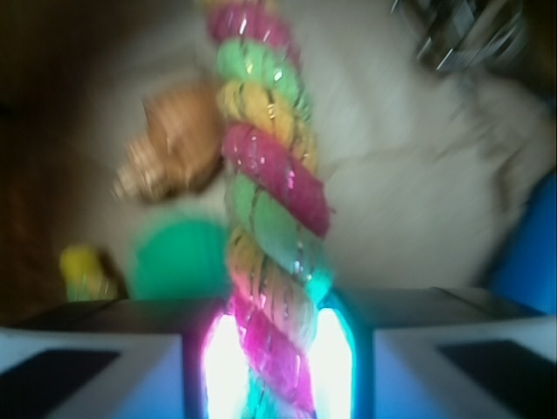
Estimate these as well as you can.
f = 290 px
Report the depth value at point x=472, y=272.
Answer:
About 0.120 m
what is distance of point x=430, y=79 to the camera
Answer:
About 0.116 m
